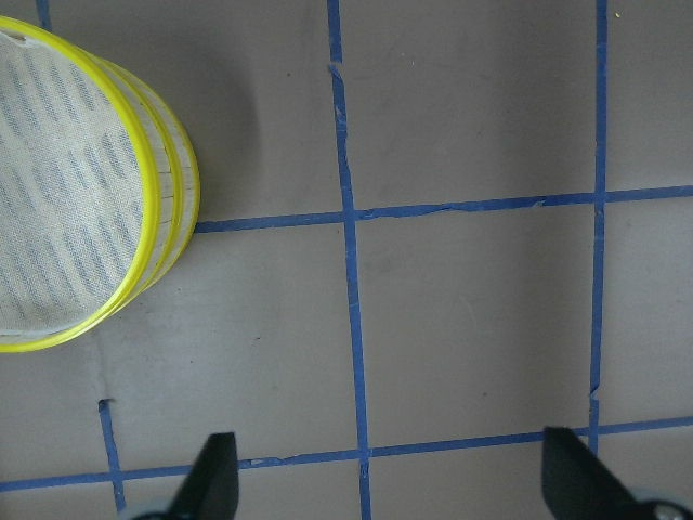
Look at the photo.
nearer the camera? the point at (80, 363) or the point at (28, 186)

The point at (28, 186)

Give me the direct distance from the point at (169, 401) to the point at (494, 285).

About 13.0in

In terms of distance to the camera, which is greater: the point at (21, 103) or the point at (40, 430)?

The point at (40, 430)

If I'm looking through this camera, how far away is the point at (494, 285)?

About 19.0in

What's the as-the-crow-flies distance from the point at (40, 430) to the point at (21, 103)?

About 12.3in

Report the depth value at the point at (266, 242).

About 18.2in

Tell me the distance from the viewpoint to the point at (169, 401).

About 19.1in

